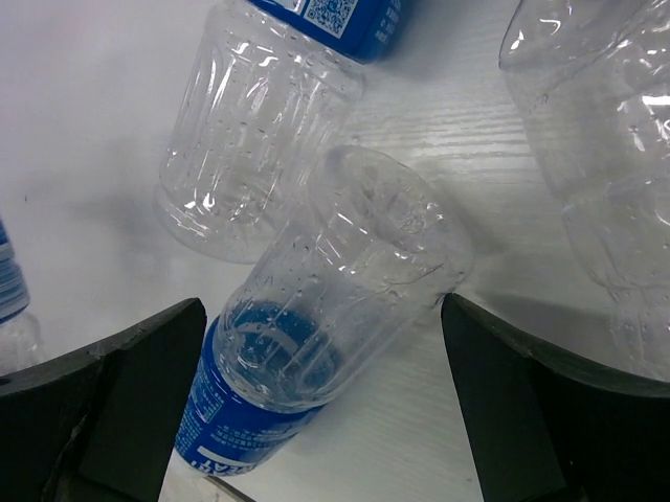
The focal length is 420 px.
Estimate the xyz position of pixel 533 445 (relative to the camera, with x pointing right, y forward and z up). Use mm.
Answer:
(39, 82, -38)

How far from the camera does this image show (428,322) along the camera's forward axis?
17.8 cm

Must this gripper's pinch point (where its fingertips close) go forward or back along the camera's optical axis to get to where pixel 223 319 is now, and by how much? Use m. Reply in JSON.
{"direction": "forward", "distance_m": 0.030}

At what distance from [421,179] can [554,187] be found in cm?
5.0

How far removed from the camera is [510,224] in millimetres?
154

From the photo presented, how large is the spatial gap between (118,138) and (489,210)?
0.276 meters

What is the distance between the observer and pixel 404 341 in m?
0.187

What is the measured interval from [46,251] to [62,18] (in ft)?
0.715

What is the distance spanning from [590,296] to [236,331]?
0.135 metres

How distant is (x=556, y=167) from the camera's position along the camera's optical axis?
14.2 cm

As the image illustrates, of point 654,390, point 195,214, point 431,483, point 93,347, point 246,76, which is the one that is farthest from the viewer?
point 195,214

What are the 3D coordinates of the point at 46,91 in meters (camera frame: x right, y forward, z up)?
(-0.263, 0.370, 0.147)

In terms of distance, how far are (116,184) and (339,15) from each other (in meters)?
0.251

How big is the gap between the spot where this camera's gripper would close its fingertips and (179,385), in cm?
5.3

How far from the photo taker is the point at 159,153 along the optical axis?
0.278 m

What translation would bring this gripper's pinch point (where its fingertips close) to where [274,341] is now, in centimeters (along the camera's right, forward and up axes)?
(-2.1, 2.3, -1.7)

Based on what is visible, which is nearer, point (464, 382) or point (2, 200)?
point (464, 382)

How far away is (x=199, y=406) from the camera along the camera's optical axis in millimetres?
174

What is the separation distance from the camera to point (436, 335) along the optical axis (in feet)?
0.581

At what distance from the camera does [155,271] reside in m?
0.299

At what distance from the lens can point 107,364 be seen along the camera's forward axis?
3.51 inches

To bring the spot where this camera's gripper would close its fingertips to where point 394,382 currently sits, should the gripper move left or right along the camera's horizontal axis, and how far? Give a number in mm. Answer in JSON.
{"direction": "right", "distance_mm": 32}

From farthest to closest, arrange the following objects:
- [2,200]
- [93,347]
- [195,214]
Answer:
[2,200], [195,214], [93,347]

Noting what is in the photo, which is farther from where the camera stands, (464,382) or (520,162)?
(520,162)

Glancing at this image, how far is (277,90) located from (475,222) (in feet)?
0.397

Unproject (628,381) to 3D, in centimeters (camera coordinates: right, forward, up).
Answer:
(5.4, 7.5, -2.3)
